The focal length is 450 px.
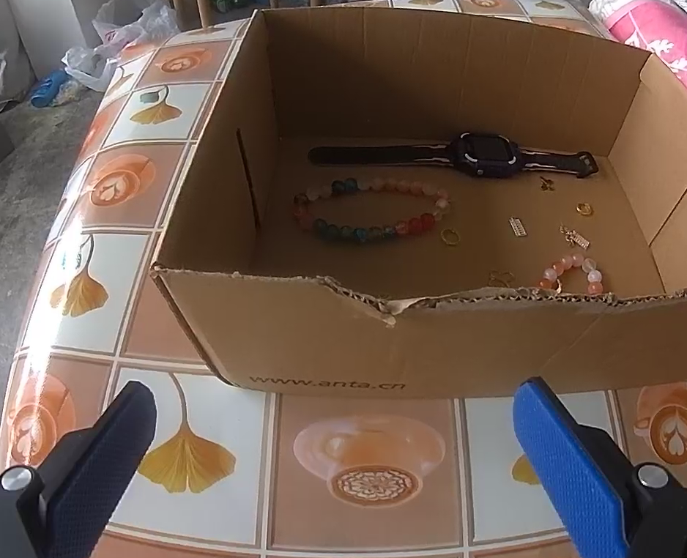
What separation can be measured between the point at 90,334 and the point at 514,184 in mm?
317

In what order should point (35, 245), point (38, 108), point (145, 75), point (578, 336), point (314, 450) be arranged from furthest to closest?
point (38, 108) → point (35, 245) → point (145, 75) → point (314, 450) → point (578, 336)

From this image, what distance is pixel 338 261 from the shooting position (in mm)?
281

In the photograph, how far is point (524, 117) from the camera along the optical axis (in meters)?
0.320

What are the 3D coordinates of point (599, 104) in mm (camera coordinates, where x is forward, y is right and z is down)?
(301, 208, -139)

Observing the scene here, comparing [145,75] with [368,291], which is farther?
[145,75]

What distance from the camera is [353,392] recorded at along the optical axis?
0.226m

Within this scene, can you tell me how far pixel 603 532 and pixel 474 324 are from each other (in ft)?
0.323

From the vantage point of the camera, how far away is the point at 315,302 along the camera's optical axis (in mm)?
146

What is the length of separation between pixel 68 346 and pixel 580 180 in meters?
0.396

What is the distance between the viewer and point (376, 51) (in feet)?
0.940

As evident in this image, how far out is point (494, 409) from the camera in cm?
22.8

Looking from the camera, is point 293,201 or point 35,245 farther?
point 35,245

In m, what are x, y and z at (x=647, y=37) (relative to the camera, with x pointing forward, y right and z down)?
(0.487, 0.460, -0.355)

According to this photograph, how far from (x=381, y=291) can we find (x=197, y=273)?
0.146m

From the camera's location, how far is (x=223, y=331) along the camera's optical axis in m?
0.173

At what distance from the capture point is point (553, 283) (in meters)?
0.266

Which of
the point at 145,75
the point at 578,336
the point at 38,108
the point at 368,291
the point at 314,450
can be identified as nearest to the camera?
the point at 578,336

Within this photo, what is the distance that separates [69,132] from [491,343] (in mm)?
1389

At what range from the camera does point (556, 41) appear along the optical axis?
0.265 m

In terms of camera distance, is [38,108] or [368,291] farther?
[38,108]

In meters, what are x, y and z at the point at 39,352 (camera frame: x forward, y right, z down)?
(0.241, -0.196, 0.050)

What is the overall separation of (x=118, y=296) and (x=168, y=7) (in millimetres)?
1452
